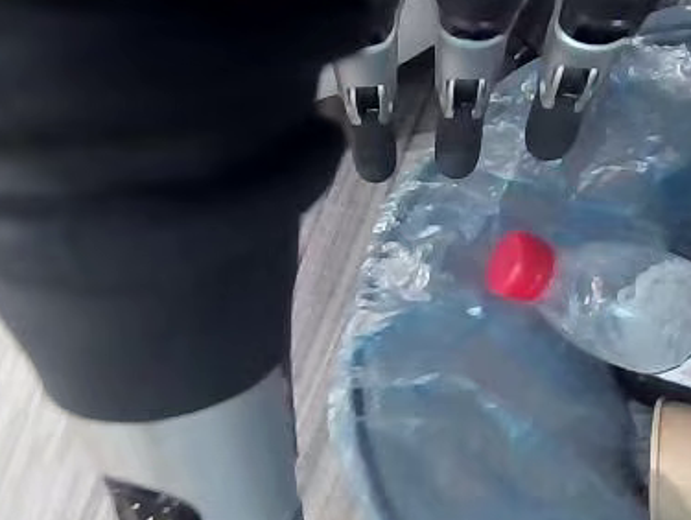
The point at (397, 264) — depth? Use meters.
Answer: 0.270m
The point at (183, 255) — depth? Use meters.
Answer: 0.062m
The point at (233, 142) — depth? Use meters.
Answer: 0.058m
